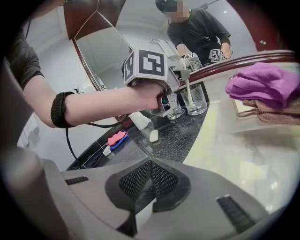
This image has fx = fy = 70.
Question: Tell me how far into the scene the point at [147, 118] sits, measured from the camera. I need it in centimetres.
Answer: 40.6 cm.

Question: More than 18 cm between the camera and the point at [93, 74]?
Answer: Yes.

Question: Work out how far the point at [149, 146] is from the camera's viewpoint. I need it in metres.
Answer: 0.233 m.

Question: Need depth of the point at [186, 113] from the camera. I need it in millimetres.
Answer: 280 mm.

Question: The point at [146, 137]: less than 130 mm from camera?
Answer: No.

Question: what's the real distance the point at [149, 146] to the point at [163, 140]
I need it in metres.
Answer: 0.052 m.

